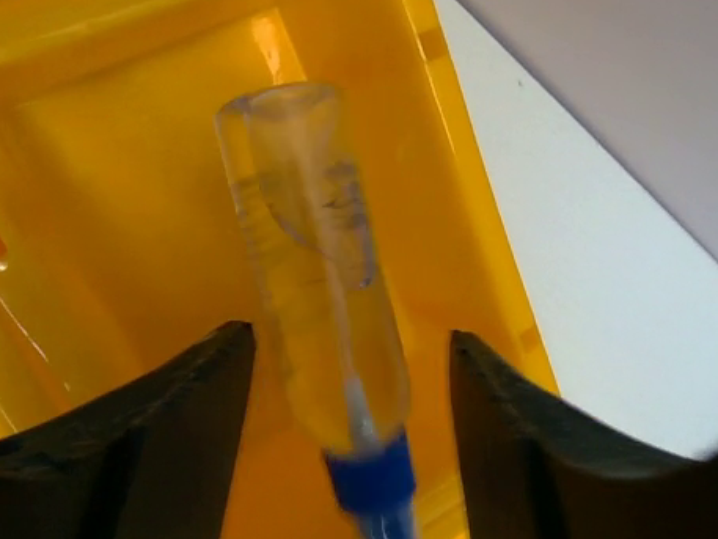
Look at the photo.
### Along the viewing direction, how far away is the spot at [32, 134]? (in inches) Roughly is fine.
7

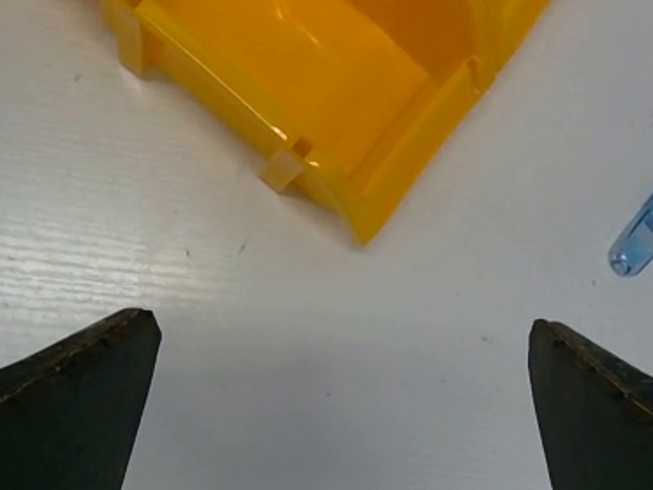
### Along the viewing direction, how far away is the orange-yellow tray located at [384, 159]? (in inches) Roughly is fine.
13

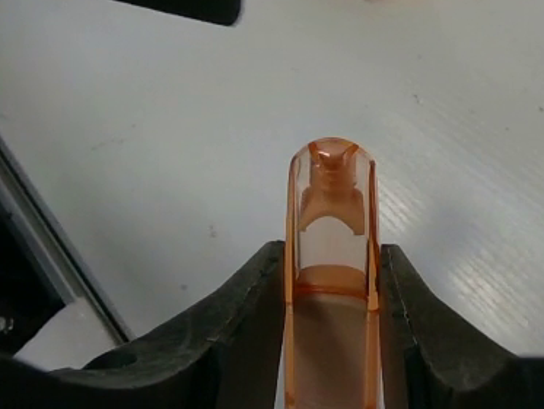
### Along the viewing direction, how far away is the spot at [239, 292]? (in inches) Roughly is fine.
4

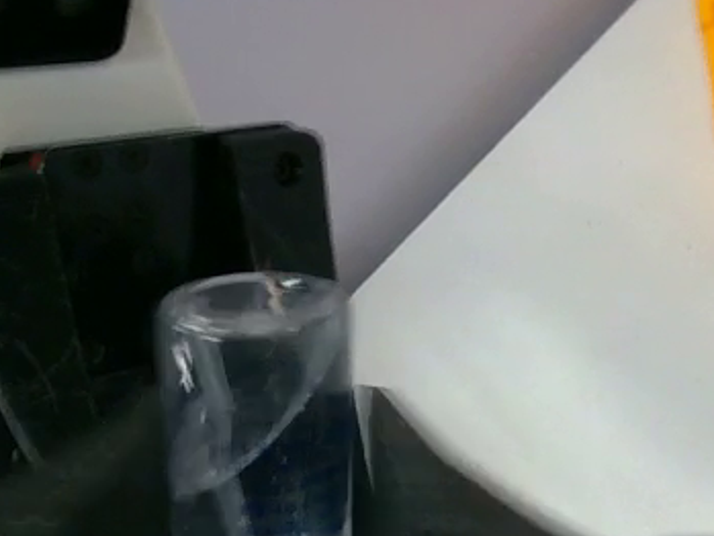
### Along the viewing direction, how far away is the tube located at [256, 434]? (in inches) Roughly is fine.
5

